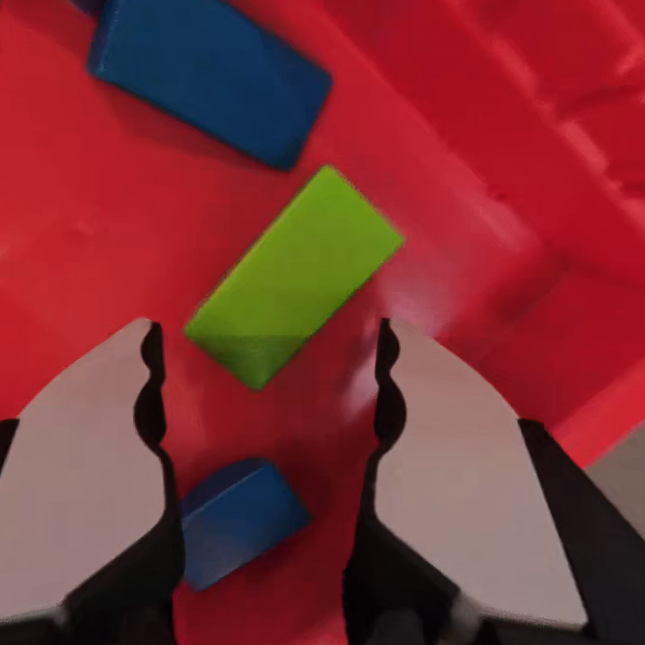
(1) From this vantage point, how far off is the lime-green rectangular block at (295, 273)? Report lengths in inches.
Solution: Roughly 5.2 inches
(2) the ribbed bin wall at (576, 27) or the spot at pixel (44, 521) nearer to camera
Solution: The spot at pixel (44, 521)
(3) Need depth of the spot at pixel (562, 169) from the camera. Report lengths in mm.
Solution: Roughly 124 millimetres
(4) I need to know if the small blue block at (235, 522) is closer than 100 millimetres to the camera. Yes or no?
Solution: No
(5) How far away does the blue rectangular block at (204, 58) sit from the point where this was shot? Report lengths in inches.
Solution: Roughly 5.0 inches
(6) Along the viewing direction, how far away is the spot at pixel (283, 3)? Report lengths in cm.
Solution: Roughly 14.2 centimetres
